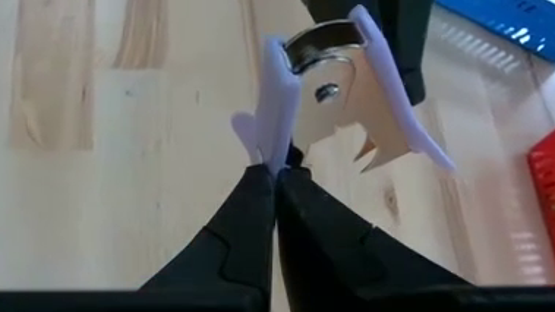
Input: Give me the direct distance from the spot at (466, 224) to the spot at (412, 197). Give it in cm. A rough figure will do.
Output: roughly 4 cm
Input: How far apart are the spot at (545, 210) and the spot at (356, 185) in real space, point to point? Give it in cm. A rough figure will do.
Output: roughly 13 cm
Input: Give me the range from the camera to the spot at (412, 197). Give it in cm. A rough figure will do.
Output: roughly 30 cm
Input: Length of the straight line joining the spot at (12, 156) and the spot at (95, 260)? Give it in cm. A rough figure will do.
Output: roughly 7 cm
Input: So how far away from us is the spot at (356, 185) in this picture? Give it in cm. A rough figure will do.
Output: roughly 29 cm
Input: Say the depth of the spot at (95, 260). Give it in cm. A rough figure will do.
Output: roughly 24 cm
